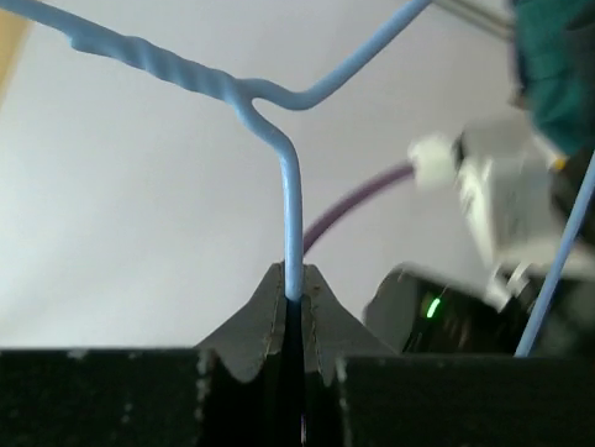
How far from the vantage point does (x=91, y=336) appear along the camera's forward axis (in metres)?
0.819

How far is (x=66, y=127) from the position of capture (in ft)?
2.668

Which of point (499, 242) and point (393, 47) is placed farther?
point (393, 47)

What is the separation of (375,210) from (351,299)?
17.2 centimetres

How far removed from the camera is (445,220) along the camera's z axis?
37.50 inches

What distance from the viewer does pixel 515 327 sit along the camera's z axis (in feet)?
0.810

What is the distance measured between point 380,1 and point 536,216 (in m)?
0.836

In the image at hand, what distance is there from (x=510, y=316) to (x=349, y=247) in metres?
0.658

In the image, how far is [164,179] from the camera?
33.33 inches

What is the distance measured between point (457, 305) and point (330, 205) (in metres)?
0.661

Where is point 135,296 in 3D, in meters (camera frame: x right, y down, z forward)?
(-0.280, 0.125, 0.837)

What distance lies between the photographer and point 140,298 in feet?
2.750

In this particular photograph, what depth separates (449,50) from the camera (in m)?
0.956

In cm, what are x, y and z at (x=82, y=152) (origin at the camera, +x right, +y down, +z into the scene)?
(-36.4, -12.0, 81.8)

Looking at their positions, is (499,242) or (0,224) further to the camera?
(0,224)

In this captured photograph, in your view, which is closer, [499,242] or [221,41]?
[499,242]

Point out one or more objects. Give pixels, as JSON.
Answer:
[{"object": "blue hanger", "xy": [293, 182]}]

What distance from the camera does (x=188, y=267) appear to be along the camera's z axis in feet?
2.803
